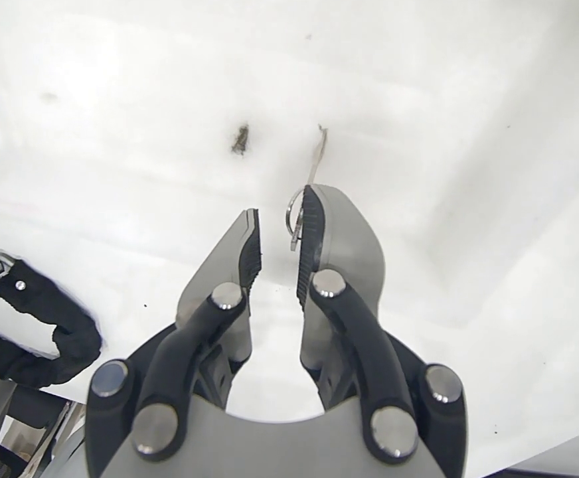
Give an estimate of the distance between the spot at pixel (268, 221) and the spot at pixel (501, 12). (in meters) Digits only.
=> 0.150
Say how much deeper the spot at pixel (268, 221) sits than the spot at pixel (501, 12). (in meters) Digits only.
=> 0.082
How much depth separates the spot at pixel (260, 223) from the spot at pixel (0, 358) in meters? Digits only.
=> 0.136
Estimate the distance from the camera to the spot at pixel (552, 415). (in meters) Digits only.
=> 0.304
